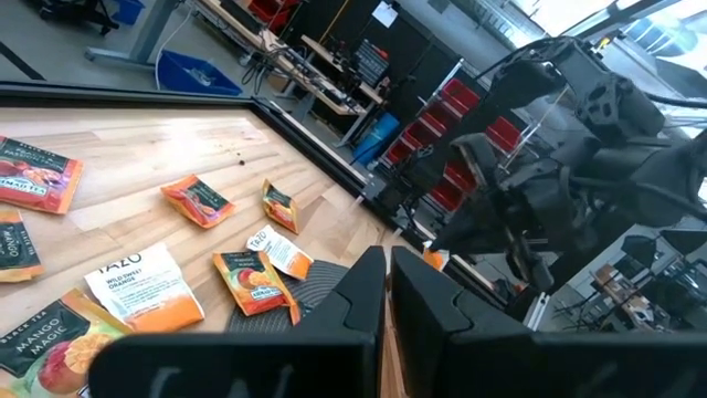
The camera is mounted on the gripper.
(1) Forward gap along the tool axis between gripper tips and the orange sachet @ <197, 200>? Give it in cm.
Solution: It's 28.3 centimetres.
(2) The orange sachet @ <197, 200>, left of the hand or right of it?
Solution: That's left.
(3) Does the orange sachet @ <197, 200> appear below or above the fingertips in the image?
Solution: In the image, the orange sachet @ <197, 200> is above the fingertips.
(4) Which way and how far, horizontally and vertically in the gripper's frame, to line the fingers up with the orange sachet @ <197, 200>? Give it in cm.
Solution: It's 19.1 centimetres to the left and 8.0 centimetres down.
